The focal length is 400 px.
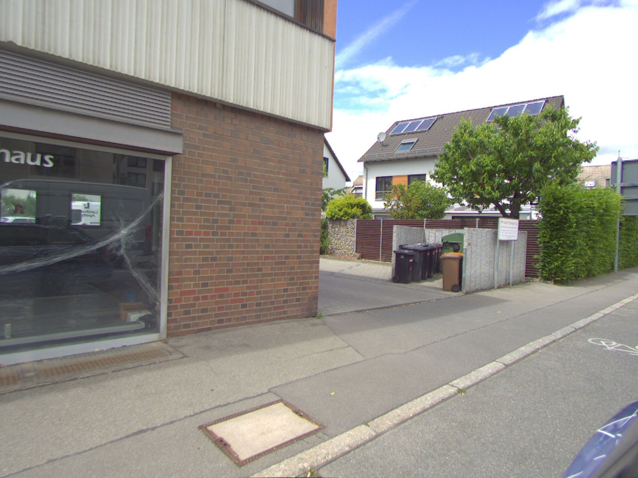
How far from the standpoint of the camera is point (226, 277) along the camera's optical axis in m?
5.41

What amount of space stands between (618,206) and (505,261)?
288 inches

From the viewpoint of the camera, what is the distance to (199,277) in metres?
5.13

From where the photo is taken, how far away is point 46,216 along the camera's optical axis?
12684 millimetres

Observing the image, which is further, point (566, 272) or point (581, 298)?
point (566, 272)

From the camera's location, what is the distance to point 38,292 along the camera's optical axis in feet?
23.1

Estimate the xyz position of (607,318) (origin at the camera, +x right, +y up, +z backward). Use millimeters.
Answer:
(5410, -1450, -7867)

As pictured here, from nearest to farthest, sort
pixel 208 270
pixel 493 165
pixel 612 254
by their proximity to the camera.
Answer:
pixel 208 270 → pixel 493 165 → pixel 612 254

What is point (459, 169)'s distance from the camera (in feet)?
49.2

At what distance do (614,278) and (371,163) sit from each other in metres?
18.8

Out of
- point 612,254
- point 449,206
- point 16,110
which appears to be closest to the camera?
point 16,110

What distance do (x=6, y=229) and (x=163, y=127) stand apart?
11.2 meters

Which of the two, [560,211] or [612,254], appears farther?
[612,254]

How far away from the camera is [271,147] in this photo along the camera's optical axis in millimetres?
5858

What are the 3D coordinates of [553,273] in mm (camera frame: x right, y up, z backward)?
(7188, -1004, -12734)

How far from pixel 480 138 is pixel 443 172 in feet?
6.12

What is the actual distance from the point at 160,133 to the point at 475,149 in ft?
44.9

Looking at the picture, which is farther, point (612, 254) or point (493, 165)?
point (612, 254)

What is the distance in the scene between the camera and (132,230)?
451cm

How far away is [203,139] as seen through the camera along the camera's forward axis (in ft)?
16.7

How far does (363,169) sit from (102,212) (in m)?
21.2

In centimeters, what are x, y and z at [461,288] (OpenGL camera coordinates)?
(355, -118, -1023)

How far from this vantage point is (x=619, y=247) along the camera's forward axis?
55.5 feet
